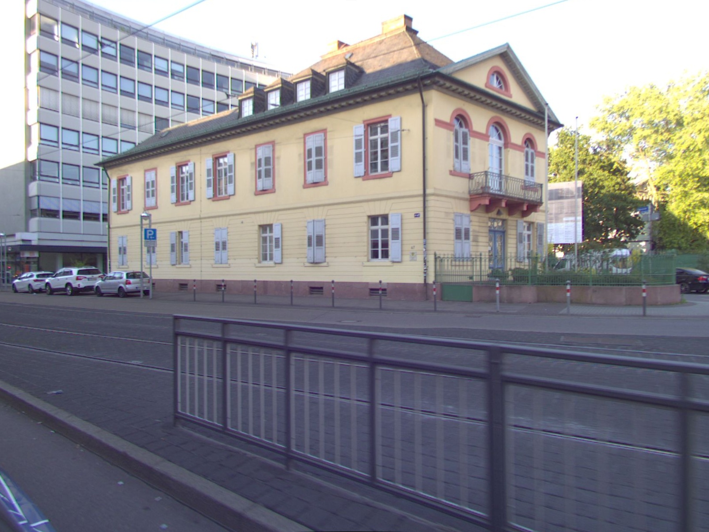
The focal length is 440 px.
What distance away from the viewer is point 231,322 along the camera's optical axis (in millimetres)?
11881

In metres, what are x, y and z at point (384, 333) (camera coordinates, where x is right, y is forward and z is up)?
(0.64, 9.43, -1.39)

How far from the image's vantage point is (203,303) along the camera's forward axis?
67.0 ft

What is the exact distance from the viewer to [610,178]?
47.6 metres

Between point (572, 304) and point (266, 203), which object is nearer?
point (572, 304)

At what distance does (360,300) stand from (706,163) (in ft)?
137

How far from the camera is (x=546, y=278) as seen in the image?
56.3 feet

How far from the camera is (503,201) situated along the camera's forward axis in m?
19.7

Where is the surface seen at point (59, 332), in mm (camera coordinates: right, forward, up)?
(-6896, 10332, -1518)

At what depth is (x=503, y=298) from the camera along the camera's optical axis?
16532 mm

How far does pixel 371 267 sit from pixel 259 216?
24.6 ft

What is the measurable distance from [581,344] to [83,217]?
1834 inches

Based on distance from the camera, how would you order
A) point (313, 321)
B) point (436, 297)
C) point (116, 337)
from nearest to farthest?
point (116, 337) < point (313, 321) < point (436, 297)

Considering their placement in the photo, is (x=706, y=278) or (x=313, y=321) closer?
(x=313, y=321)

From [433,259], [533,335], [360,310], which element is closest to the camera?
[533,335]

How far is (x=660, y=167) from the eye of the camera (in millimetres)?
44156

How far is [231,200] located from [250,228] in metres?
2.21

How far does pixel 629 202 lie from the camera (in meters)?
46.9

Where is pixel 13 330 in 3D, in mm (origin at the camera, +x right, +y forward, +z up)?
(-8297, 10763, -1516)

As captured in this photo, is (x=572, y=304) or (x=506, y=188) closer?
(x=572, y=304)

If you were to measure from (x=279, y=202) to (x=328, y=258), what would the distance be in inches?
166

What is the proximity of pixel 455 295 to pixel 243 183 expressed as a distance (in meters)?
13.4

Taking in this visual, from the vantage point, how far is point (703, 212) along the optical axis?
44.3m
